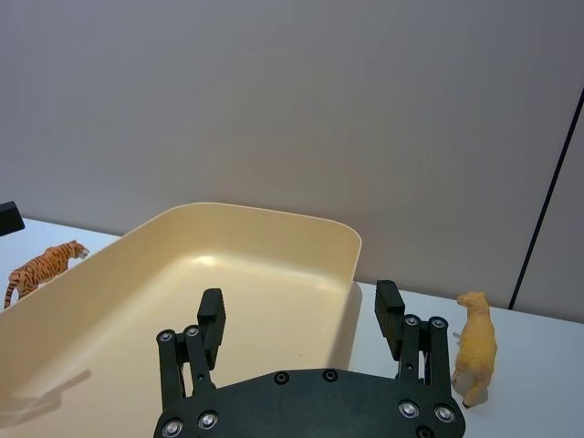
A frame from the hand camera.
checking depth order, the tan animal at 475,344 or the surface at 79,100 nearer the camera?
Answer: The tan animal at 475,344
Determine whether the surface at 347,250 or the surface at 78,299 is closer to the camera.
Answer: The surface at 78,299
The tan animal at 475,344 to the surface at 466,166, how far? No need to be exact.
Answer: About 18 cm
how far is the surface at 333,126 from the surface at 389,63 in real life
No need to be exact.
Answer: About 9 cm
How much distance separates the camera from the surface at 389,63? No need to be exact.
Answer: About 36 cm
